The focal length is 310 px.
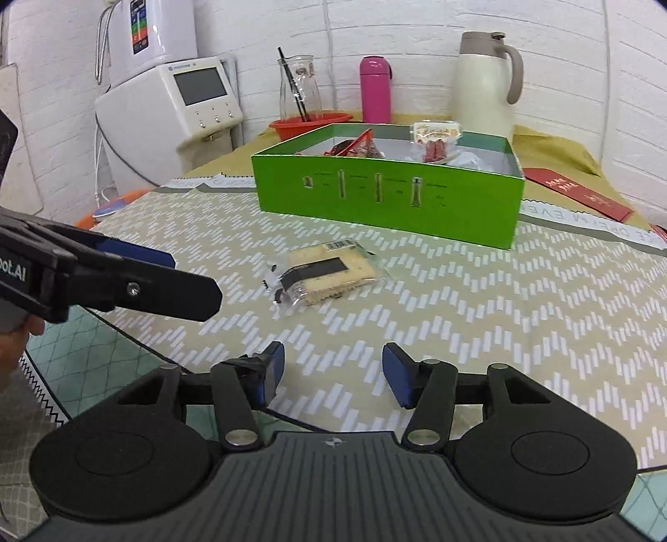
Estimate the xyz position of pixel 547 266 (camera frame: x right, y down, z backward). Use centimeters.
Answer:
(18.6, -0.4, -22.6)

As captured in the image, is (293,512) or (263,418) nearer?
(293,512)

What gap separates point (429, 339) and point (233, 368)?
0.126 m

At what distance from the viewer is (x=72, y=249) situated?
0.257ft

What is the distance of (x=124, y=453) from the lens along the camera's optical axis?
40 mm

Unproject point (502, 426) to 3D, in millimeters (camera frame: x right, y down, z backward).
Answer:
(35, 33, -52)

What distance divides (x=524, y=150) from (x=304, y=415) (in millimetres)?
673

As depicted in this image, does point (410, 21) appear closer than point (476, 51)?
No

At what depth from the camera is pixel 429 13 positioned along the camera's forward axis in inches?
18.87

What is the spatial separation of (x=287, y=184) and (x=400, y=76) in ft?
1.597

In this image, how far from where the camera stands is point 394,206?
0.278 metres

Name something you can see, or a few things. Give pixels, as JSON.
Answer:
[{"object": "black band", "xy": [327, 271]}]

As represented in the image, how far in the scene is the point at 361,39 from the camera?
57.2 centimetres

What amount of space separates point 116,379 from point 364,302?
183 mm

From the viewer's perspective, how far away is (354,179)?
280 mm

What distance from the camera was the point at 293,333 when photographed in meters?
0.194

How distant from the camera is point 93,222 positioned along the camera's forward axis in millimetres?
644

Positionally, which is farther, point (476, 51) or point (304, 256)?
point (476, 51)
